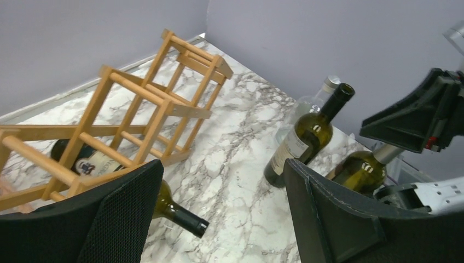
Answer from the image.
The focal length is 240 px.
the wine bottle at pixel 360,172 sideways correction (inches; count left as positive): -9
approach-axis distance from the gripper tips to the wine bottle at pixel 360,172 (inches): 5
